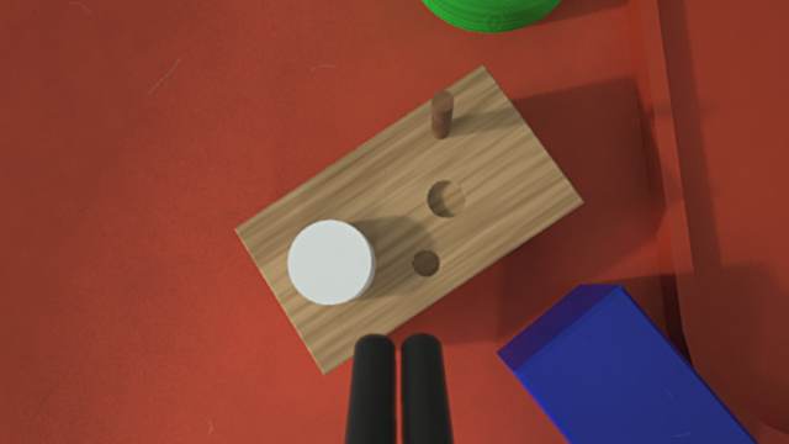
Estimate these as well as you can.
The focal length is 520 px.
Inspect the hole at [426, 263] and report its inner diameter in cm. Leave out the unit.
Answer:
0.8
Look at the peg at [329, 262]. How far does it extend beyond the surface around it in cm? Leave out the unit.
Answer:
1.2
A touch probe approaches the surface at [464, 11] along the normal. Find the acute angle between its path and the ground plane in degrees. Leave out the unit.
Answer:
2
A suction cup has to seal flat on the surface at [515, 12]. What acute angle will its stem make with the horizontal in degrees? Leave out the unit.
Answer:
2
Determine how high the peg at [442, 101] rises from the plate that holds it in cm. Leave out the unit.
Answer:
2.5
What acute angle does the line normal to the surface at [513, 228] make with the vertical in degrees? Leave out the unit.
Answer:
0
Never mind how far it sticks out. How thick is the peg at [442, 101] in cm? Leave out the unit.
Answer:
0.6
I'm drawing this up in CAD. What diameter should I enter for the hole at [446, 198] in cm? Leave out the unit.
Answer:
1.1
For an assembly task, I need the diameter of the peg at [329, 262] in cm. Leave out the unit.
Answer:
2.3
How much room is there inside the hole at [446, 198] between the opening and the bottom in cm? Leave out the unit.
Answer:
0.3
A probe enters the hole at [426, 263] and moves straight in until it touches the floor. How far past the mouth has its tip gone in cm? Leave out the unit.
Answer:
0.4
